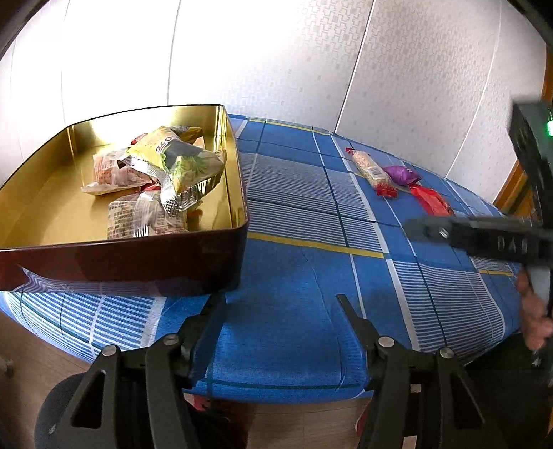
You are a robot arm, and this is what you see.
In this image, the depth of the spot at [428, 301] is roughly 15 centimeters.
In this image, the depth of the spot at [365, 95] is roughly 40 centimeters.
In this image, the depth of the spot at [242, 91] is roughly 40 centimeters.
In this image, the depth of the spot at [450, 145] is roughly 45 centimeters.
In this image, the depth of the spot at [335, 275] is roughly 15 centimeters.
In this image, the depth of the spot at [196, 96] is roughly 40 centimeters.
